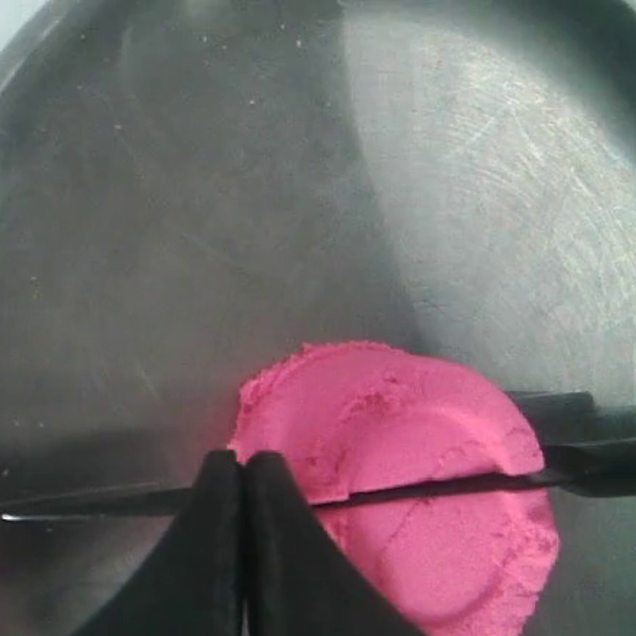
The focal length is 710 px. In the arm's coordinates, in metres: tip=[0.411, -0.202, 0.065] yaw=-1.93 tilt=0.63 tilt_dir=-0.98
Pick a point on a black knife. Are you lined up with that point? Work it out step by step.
Black knife: at (95, 502)
Going straight down, the gripper lands at: (182, 484)
Offset right in the image: about -0.018 m
Offset up in the image: about -0.003 m
Image right, in the arm's axes = (cos(yaw), sin(yaw)) = (cos(-1.93), sin(-1.93)) = (-0.352, -0.936)
Image up, in the arm's axes = (-sin(yaw), cos(yaw)) = (0.936, -0.352)
Move = offset right * image right + offset up * image up = -0.018 * (-0.352, -0.936) + (-0.003) * (0.936, -0.352) = (0.004, 0.018) m
Goal = tip + move = (0.411, -0.202) + (0.004, 0.018) = (0.415, -0.184) m
Length of the move = sqrt(0.004^2 + 0.018^2) = 0.018 m
Lined up (within 0.02 m)? 0.018 < 0.02, so yes
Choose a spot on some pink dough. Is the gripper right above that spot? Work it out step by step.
Pink dough: at (418, 547)
Going straight down, the gripper lands at: (182, 484)
Offset right in the image: about 0.038 m
Offset up in the image: about -0.010 m
Image right, in the arm's axes = (cos(yaw), sin(yaw)) = (cos(-1.93), sin(-1.93)) = (-0.352, -0.936)
Image up, in the arm's axes = (-sin(yaw), cos(yaw)) = (0.936, -0.352)
Move = offset right * image right + offset up * image up = 0.038 * (-0.352, -0.936) + (-0.010) * (0.936, -0.352) = (-0.023, -0.032) m
Goal = tip + move = (0.411, -0.202) + (-0.023, -0.032) = (0.388, -0.234) m
Length of the move = sqrt((-0.023)^2 + (-0.032)^2) = 0.039 m
Lined up (within 0.02 m)? 0.039 >= 0.02, so no
